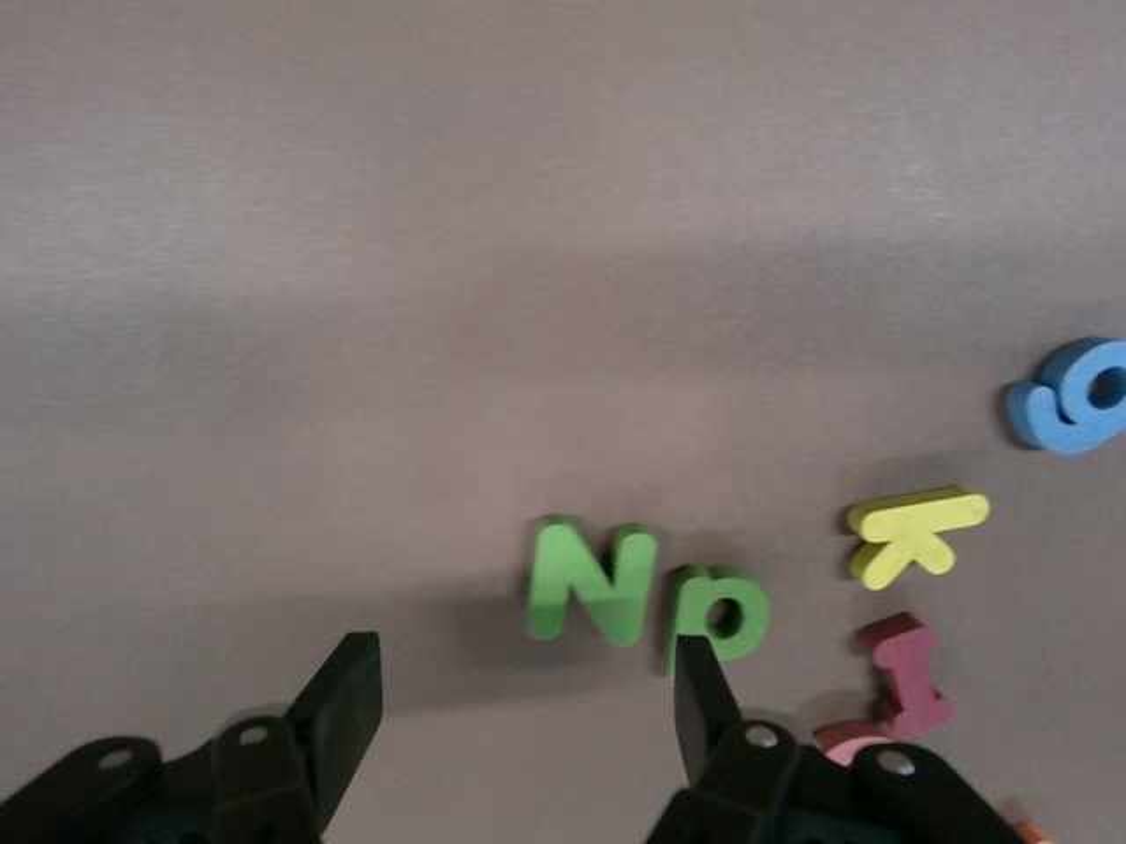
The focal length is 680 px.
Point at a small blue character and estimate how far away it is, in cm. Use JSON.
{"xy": [1065, 412], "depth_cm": 17.0}
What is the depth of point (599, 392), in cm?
16.9
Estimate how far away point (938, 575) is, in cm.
18.6
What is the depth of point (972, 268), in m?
0.168
